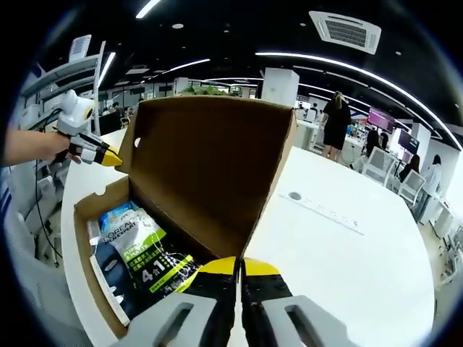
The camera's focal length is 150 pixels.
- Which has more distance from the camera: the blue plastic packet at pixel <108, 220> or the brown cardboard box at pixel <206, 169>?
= blue plastic packet
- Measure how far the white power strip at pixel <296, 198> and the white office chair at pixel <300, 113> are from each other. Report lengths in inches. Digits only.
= 206
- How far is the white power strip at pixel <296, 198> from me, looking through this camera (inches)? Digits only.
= 17
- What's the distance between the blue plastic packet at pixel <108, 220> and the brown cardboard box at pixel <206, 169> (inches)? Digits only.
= 10
